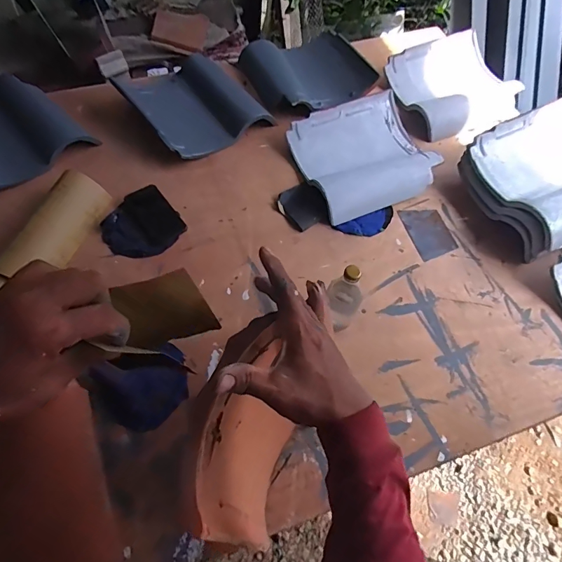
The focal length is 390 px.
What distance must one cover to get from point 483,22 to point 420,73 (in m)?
0.722

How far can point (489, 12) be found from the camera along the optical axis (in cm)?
155.4

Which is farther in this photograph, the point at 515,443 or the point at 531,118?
the point at 515,443

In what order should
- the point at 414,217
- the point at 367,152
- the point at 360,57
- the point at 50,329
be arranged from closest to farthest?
1. the point at 50,329
2. the point at 414,217
3. the point at 367,152
4. the point at 360,57

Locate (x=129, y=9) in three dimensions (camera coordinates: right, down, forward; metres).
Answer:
(-0.585, -1.052, 1.522)

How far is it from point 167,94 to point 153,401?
2.633 ft

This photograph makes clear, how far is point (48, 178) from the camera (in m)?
0.891

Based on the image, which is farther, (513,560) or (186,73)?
(513,560)

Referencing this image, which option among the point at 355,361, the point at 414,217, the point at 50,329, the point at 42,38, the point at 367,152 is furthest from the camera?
the point at 42,38

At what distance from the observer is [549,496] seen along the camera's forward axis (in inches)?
51.95

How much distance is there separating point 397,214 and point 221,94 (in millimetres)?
565

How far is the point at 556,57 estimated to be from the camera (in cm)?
165.3

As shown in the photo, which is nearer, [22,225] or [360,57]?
[22,225]

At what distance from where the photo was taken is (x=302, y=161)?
3.315ft

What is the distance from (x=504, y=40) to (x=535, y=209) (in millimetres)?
1153

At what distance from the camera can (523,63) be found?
5.370 ft

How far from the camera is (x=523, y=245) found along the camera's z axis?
0.884 m

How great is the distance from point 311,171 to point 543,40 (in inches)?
53.96

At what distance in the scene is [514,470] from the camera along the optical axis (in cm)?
136.1

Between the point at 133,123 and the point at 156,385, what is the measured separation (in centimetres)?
75.6

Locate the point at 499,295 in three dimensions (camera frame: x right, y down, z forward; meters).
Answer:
(0.463, 0.030, 0.833)

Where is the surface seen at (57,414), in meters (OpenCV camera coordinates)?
(-0.333, 0.199, 0.587)

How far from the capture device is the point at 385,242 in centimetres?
89.4
